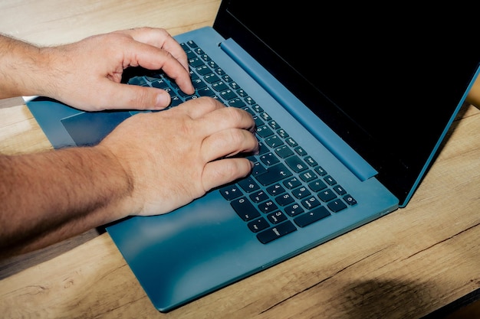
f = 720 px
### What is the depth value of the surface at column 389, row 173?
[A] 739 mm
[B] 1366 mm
[A] 739 mm

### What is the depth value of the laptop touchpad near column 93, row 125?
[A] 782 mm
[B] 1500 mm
[A] 782 mm

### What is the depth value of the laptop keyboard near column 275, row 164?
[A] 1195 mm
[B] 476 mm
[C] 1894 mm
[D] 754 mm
[D] 754 mm

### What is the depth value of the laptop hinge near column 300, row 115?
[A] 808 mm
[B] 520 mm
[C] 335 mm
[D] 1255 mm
[A] 808 mm

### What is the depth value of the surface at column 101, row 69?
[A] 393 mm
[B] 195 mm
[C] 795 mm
[C] 795 mm

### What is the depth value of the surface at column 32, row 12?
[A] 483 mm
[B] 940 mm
[B] 940 mm

